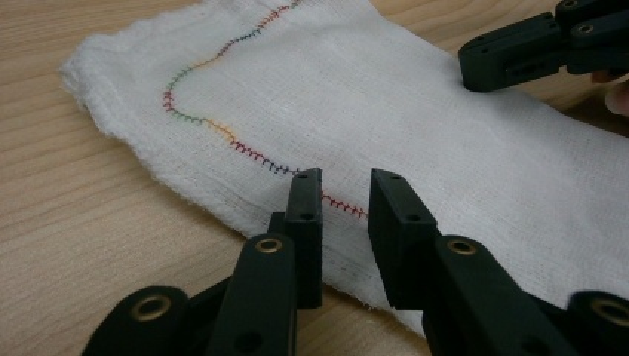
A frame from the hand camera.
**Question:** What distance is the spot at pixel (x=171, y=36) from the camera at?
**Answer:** Somewhere near 0.140 m.

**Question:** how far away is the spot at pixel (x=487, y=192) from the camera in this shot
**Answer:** Roughly 0.124 m.

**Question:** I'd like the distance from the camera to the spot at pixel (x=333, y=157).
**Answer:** 0.115 m from the camera.

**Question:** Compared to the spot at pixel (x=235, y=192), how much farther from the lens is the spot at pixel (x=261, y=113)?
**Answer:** Around 0.027 m deeper.

